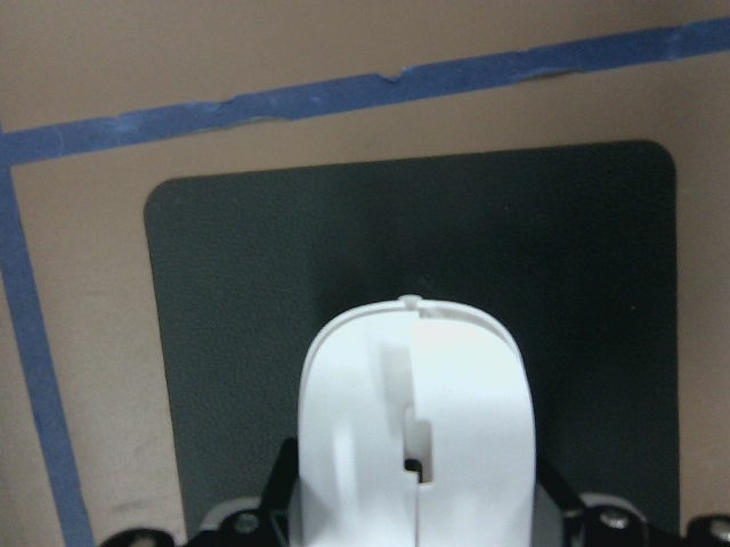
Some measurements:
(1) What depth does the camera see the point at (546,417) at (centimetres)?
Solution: 17.3 cm.
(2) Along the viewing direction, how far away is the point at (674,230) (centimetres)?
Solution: 16.7 cm.
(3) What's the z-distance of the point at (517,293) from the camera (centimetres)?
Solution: 16.9 cm.
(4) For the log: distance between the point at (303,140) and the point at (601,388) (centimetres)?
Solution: 12.4 cm.
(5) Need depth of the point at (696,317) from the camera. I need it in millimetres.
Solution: 170 mm.
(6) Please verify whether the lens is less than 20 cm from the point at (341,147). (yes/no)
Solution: Yes.
